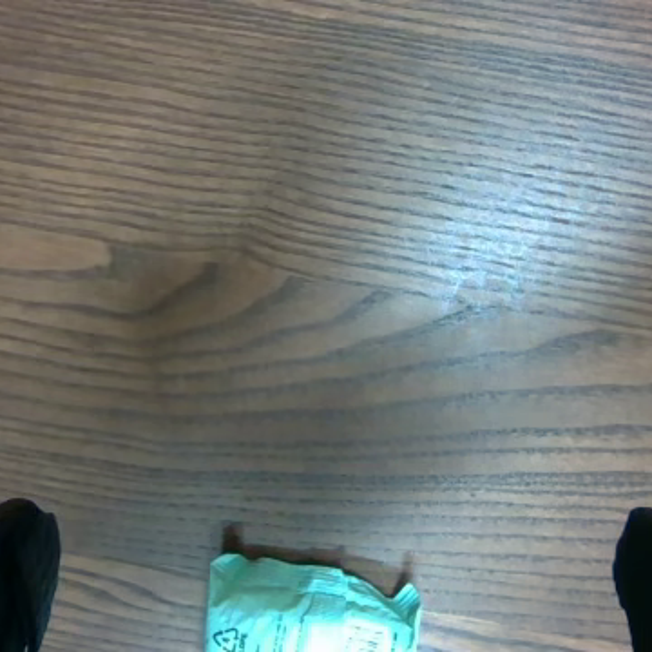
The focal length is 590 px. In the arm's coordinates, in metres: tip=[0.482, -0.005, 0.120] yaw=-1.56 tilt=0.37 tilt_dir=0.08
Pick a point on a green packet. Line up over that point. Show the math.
Green packet: pixel (287, 607)
Where the gripper would land: (334, 388)
Offset right in the picture ≈ -0.016 m
Offset up in the picture ≈ -0.077 m
Picture right, in the arm's axes = (cos(yaw), sin(yaw)) = (cos(-1.56), sin(-1.56)) = (0.011, -1.000)
Picture up, in the arm's axes = (-sin(yaw), cos(yaw)) = (1.000, 0.011)
Move = offset right × picture right + offset up × picture up = -0.016 × (0.011, -1.000) + (-0.077) × (1.000, 0.011) = (-0.077, 0.015) m
Target = tip + move = (0.482, -0.005) + (-0.077, 0.015) = (0.405, 0.010) m
Length of the move = √((-0.077)² + 0.015²) = 0.078 m
Lined up to begin with (within 0.02 m)? 0.078 ≥ 0.02, so no
